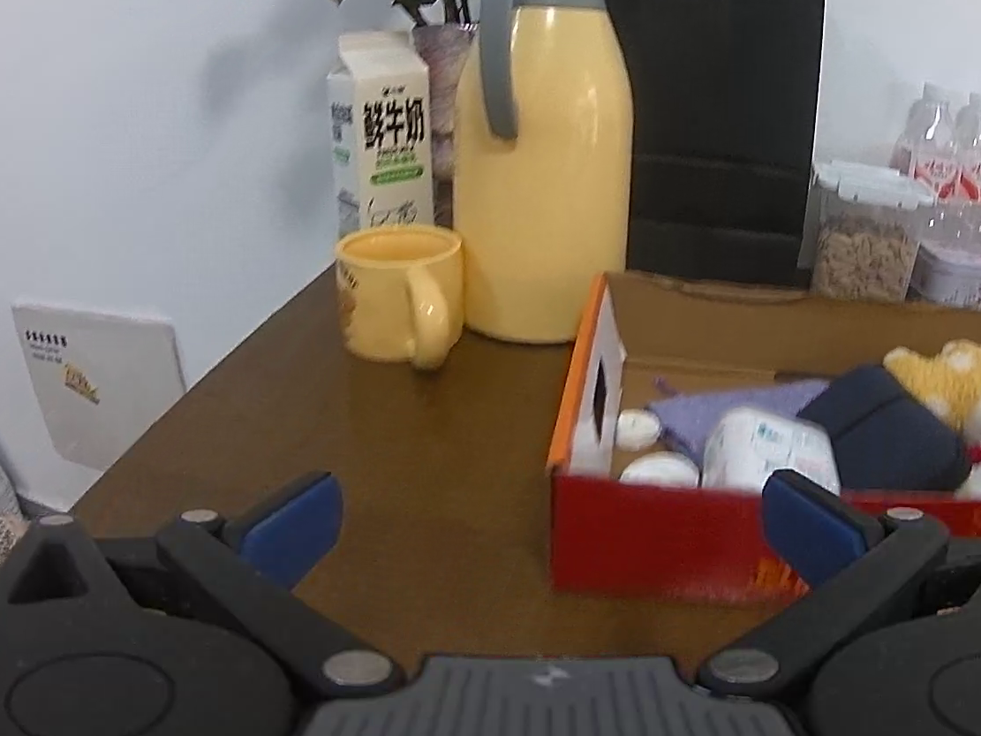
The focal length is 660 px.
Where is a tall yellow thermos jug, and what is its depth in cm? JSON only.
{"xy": [545, 87], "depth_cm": 43.8}
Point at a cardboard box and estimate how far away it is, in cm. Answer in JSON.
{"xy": [652, 334], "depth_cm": 46.5}
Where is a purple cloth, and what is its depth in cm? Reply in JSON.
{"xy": [687, 418], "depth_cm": 38.8}
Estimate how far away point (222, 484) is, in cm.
33.3
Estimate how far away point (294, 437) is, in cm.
38.0
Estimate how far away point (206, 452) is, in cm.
35.7
